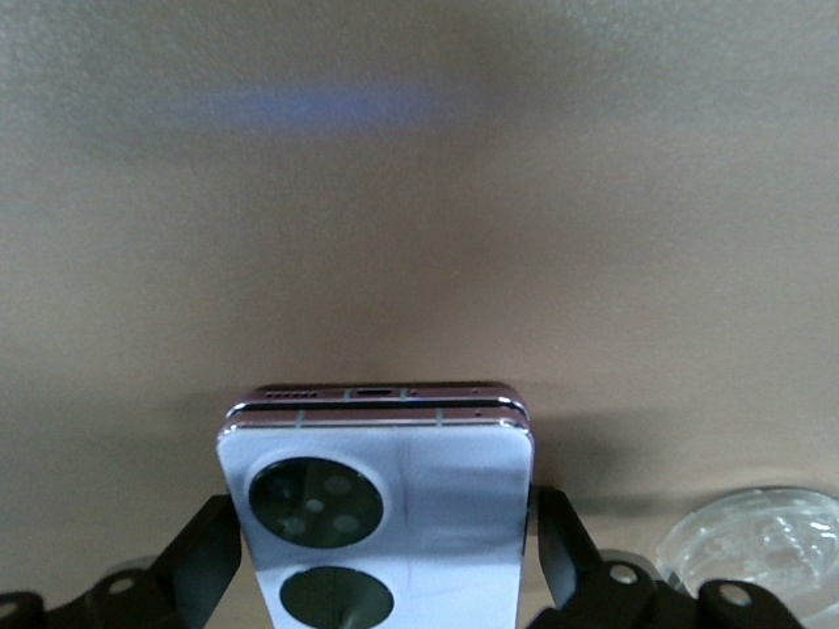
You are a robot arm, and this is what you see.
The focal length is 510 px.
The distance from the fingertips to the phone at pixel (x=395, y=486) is 5cm.
